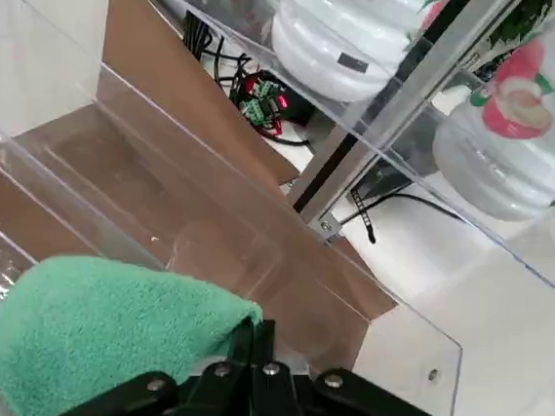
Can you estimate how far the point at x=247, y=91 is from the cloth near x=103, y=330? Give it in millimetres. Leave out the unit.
386
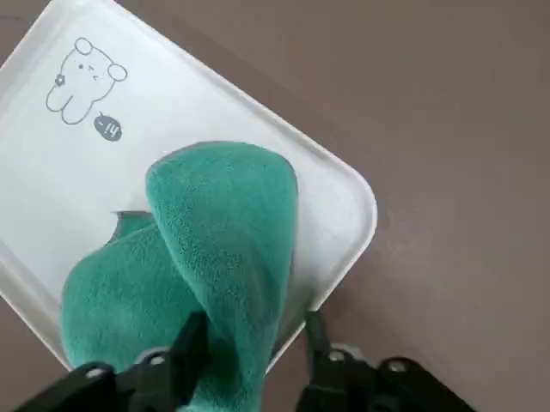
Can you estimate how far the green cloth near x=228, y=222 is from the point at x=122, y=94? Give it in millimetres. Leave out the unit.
157
